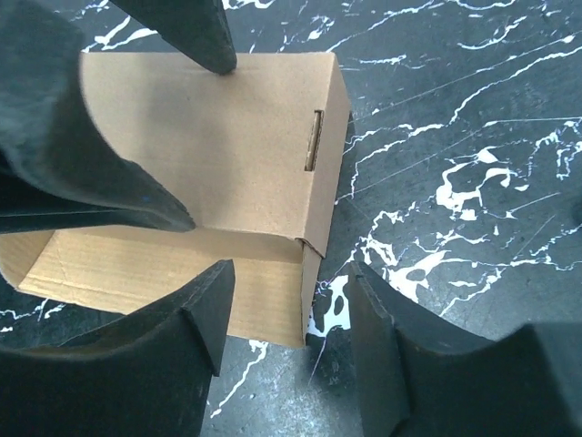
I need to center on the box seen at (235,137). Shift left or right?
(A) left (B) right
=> (A) left
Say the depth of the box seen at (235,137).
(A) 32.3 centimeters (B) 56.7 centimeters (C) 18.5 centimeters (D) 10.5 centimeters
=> (C) 18.5 centimeters
